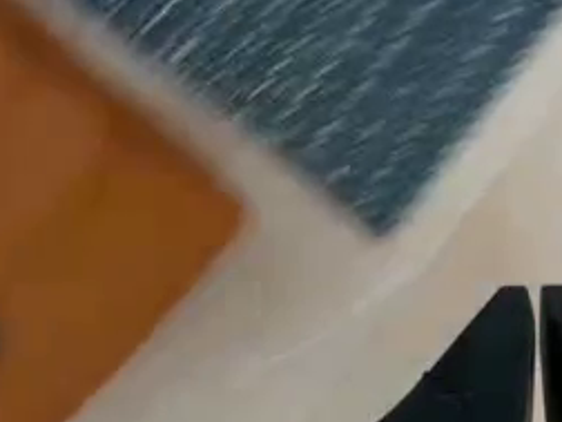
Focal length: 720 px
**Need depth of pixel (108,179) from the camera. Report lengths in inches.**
About 5.2 in

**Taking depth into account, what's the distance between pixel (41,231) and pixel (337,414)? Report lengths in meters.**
About 0.065 m

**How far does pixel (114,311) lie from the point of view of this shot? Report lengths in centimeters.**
About 13.4 cm

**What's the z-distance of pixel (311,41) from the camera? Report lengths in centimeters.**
About 13.9 cm

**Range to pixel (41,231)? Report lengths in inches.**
About 5.1 in

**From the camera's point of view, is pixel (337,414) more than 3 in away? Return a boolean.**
True

